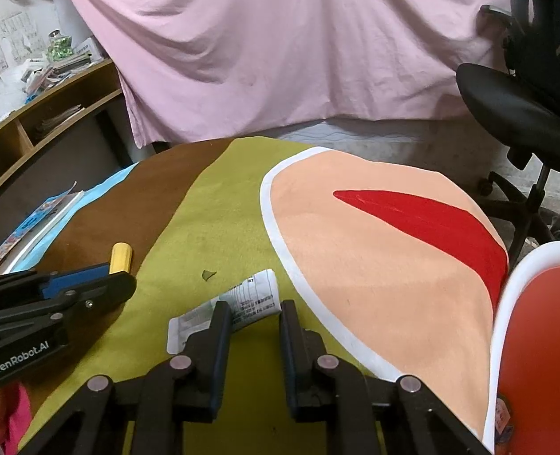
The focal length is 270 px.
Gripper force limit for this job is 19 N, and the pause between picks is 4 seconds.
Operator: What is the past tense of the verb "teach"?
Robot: Taught
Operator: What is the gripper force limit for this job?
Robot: The gripper force limit is 19 N.
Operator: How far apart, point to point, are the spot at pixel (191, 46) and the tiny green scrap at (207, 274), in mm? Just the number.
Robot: 908
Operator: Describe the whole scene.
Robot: A black gripper reaches over a surface with large patches of green, brown, peach and red, where a pale printed wrapper lies. Another black gripper comes in from the left near a small yellow item. Behind them are a hanging pink cloth, a black chair and a cluttered wooden shelf.
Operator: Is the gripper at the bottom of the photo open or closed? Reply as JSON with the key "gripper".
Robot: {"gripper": "open"}
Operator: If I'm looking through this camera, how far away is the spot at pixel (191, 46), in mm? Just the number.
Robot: 740
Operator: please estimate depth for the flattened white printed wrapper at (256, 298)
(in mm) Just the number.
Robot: 115
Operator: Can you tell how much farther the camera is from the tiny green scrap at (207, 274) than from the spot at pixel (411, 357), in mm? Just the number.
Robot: 54
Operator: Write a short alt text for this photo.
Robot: Robot gripper over a colourful tabletop
